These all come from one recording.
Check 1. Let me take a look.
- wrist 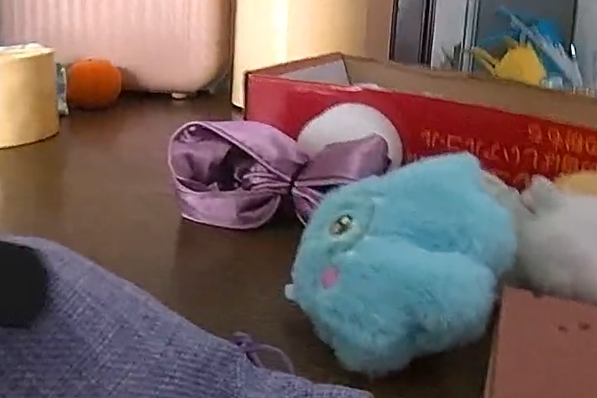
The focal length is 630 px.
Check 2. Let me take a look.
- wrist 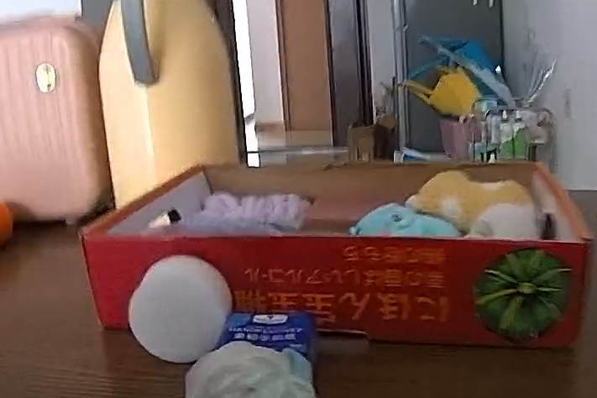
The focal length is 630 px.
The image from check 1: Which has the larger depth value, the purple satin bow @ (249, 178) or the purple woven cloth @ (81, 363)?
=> purple satin bow
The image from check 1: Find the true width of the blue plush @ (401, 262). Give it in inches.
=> 3.4
